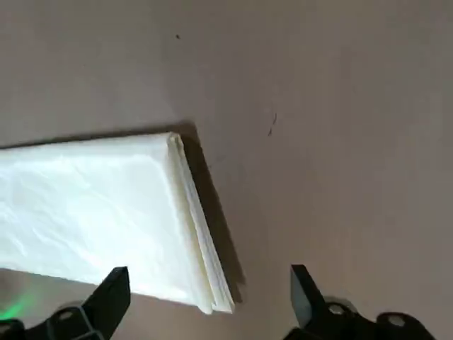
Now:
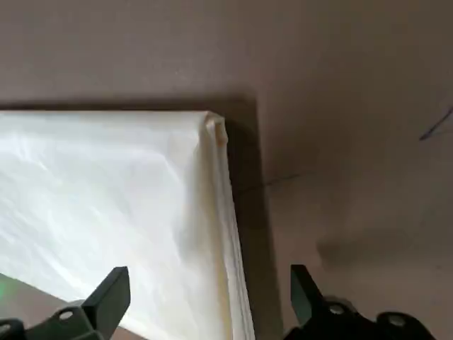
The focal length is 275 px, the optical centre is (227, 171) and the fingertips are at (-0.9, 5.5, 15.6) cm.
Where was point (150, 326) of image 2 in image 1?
[157, 285]
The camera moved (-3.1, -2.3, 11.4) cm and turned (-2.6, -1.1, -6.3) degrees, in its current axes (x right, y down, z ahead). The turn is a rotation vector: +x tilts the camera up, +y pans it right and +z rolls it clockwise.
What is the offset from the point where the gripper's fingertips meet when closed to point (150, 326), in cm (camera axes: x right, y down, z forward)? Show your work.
In image 1: (157, 285)
Lens distortion: small
Without the rotation = (157, 285) rotated by (2.6, 1.1, 6.3) degrees = (153, 262)
Shift in y = 262 - 326 = -64 px
Pixels from centre = 262 - 171 = 91 px
Depth = (focal length * move down - pixels from centre * move ahead) / shift = (275 * (-2.3) - 91 * 11.4) / (-64) = (-632.5 - 1037.4) / (-64) = -1669.9 / (-64) = 26.1 cm
Right of the camera: about -7.4 cm
Down from the camera: about 14.9 cm
From the fingertips = (right, down, depth) - fingertips = (-7.4, 14.9, 26.1) - (-0.9, 5.5, 15.6) = (-6.5, 9.4, 10.5) cm
Would closing now pinch that exact spot? no
